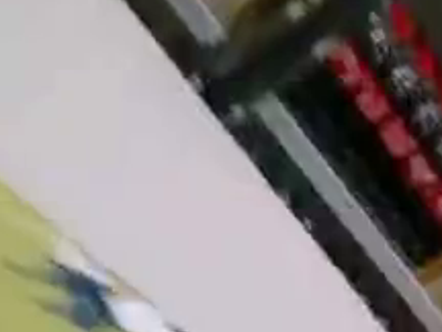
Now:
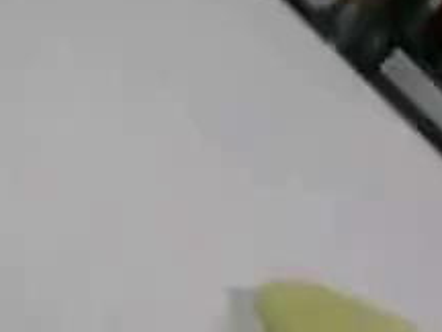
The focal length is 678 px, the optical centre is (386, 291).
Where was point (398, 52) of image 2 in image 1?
[276, 100]
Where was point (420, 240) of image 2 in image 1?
[192, 228]
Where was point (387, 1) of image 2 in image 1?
[271, 49]
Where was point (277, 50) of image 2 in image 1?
[79, 16]
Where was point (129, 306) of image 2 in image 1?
out of view
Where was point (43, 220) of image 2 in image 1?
out of view
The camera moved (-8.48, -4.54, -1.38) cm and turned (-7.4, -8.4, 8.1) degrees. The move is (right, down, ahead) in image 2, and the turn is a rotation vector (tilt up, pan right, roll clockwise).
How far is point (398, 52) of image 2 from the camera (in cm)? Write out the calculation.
Same point in image 1: (276, 100)
Lens distortion: small
Corrected for the turn = (276, 100) rotated by (7.4, 8.4, -8.1) degrees = (341, 17)
Parallax in x = 341 - 398 = -57 px
Pixels from centre = 341 - 386 = -45 px
Depth = (focal length × move right - pixels from centre × move ahead) / parallax = (678 × (-8.48) - (-45) × (-1.38)) / (-57) = (-5749.44 - 62.1) / (-57) = -5811.54 / (-57) = 102.0 cm
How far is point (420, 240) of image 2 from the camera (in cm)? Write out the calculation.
Same point in image 1: (192, 228)
Lens distortion: small
Corrected for the turn = (192, 228) rotated by (7.4, 8.4, -8.1) degrees = (280, 163)
Parallax in x = 280 - 420 = -140 px
Pixels from centre = 280 - 386 = -106 px
Depth = (focal length × move right - pixels from centre × move ahead) / parallax = (678 × (-8.48) - (-106) × (-1.38)) / (-140) = (-5749.44 - 146.28) / (-140) = -5895.72 / (-140) = 42.1 cm
